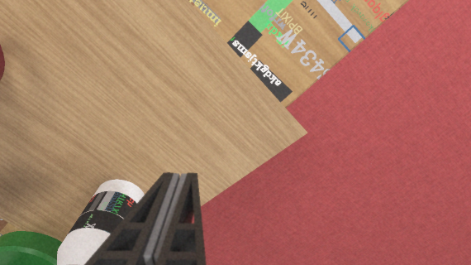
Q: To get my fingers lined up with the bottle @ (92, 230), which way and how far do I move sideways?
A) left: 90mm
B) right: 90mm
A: A
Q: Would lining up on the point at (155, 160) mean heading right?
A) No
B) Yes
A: A
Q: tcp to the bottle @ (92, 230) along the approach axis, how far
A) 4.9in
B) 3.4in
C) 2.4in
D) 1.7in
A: C
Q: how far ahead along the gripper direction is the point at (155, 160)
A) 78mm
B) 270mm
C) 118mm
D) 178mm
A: C
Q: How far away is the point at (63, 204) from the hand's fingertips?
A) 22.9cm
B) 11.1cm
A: A
